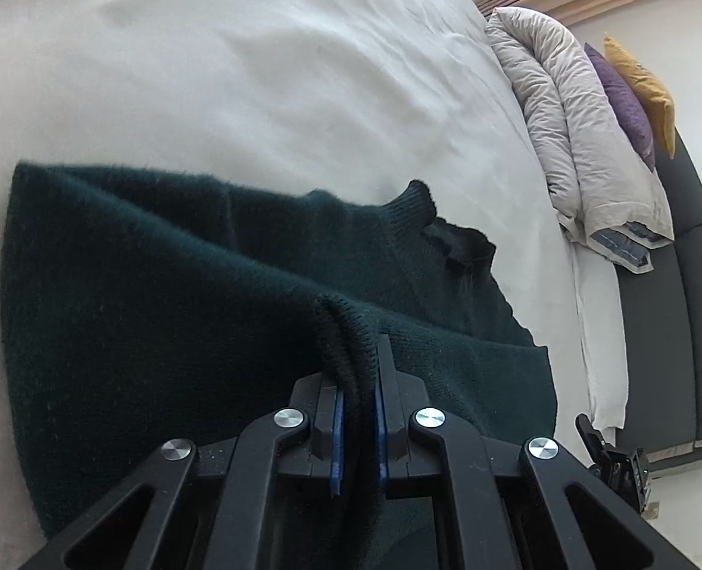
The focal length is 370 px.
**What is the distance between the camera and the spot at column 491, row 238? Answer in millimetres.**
Close to 379 millimetres.

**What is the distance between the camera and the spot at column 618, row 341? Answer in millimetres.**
Close to 919 millimetres.

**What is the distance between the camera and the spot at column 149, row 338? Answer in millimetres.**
Close to 108 millimetres.

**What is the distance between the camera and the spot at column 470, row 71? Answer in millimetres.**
Close to 526 millimetres.

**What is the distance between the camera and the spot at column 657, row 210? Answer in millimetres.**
Close to 870 millimetres.

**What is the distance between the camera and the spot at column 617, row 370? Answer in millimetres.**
Close to 884 millimetres.

